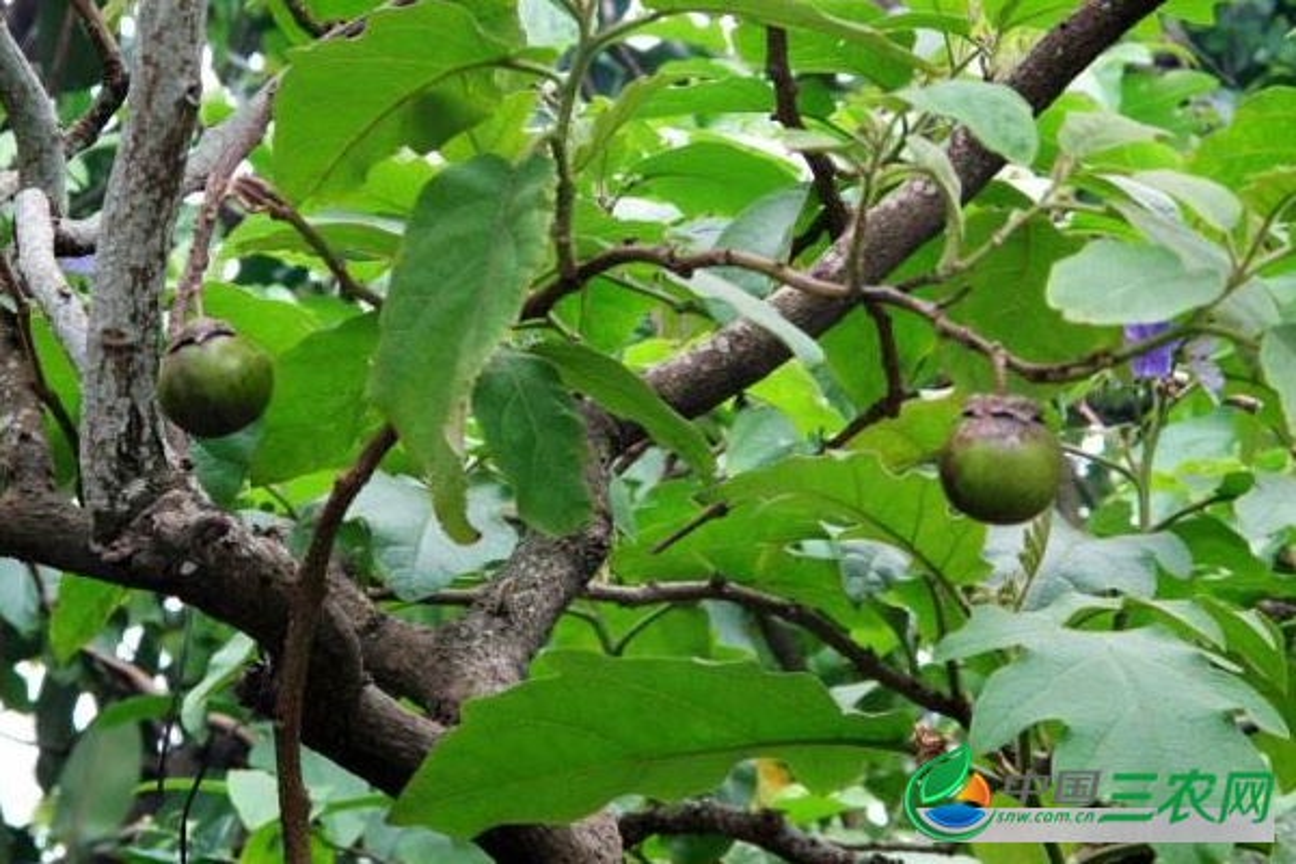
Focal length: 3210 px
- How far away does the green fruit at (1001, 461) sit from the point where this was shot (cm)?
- ~107.1 cm
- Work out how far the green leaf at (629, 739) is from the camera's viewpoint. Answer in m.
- ~1.232 m
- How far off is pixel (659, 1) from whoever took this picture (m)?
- ~1.084 m
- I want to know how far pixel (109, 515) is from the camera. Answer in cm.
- ~115.3 cm
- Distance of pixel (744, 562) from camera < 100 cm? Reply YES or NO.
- NO
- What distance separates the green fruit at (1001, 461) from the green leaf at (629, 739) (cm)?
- ~23.1 cm
